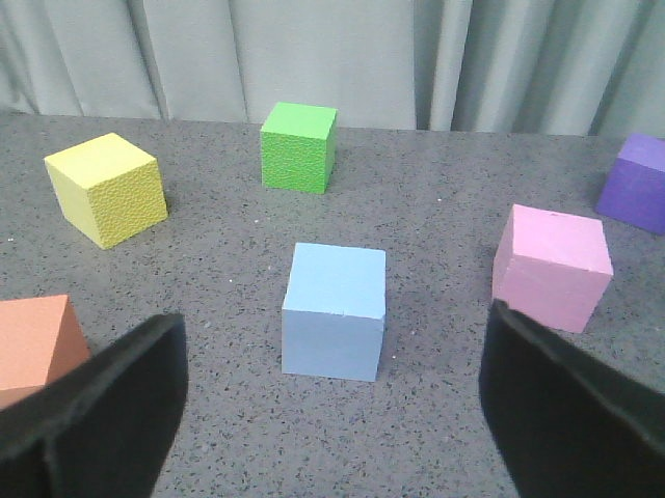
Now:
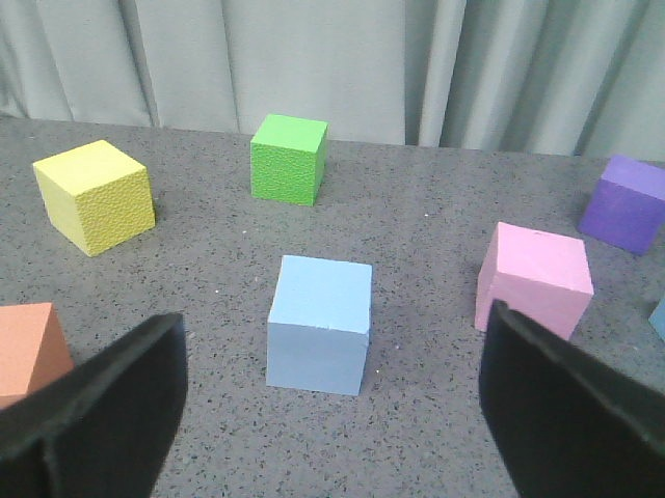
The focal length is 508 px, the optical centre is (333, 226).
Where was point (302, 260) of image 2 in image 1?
[316, 248]
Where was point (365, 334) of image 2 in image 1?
[380, 320]
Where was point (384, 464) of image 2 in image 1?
[403, 448]
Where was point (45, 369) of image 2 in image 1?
[62, 361]
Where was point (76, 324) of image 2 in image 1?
[92, 316]
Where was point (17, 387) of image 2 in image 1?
[35, 378]
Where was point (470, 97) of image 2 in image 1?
[481, 79]
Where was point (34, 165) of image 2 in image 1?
[46, 160]
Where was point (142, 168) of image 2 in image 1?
[153, 160]
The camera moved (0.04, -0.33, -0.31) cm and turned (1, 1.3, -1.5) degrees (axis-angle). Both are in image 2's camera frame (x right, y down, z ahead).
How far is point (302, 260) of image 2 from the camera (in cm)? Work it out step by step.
In image 1: (316, 248)
Lens distortion: small
Corrected for the turn = (316, 248) rotated by (-1, -1.3, 1.5) degrees = (304, 256)
Shift in y = 256 − 260 = -4 px, too small to triangulate
Depth by eye ≈ 33.5 cm
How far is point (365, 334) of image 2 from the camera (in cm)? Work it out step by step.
In image 1: (380, 320)
Lens distortion: small
Corrected for the turn = (380, 320) rotated by (-1, -1.3, 1.5) degrees = (366, 330)
Shift in y = 330 − 334 = -4 px, too small to triangulate
Depth by eye ≈ 29.1 cm
